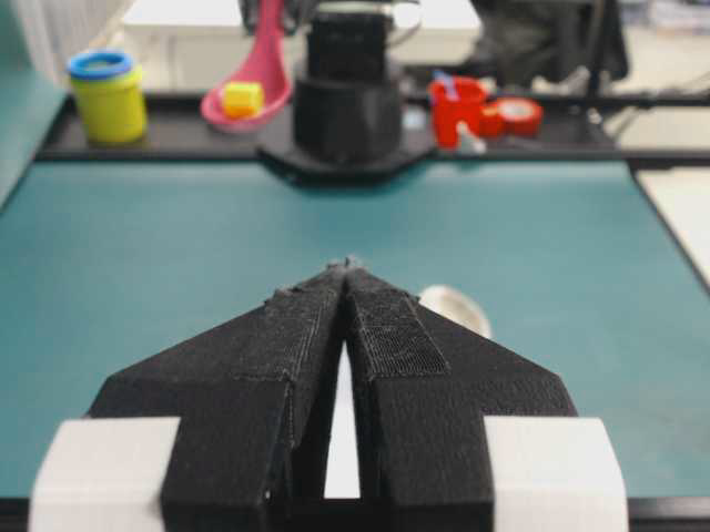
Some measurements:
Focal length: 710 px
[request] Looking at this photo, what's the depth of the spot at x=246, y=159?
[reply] About 72.5 centimeters
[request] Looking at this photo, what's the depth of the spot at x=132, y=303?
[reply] About 53.3 centimeters
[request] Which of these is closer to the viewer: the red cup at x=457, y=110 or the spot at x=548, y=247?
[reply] The spot at x=548, y=247
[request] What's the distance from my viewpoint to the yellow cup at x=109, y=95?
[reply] About 70.8 centimeters
